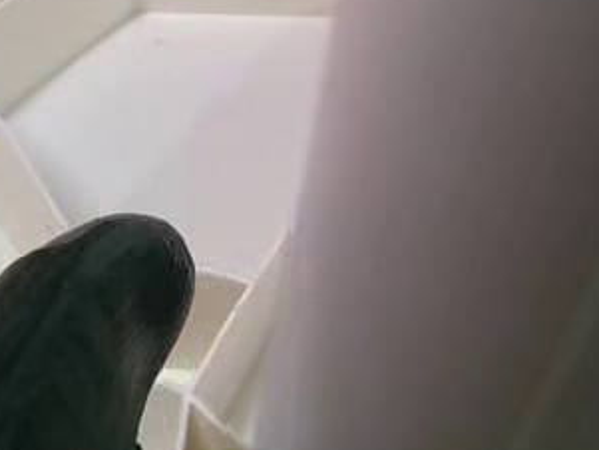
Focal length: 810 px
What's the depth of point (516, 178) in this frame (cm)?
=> about 6.5cm
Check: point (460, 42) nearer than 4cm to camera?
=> no
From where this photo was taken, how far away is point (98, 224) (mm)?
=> about 89mm
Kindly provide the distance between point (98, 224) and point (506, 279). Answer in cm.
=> about 4.5cm
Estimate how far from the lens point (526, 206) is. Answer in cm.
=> about 6.4cm
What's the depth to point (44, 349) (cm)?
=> about 7.0cm
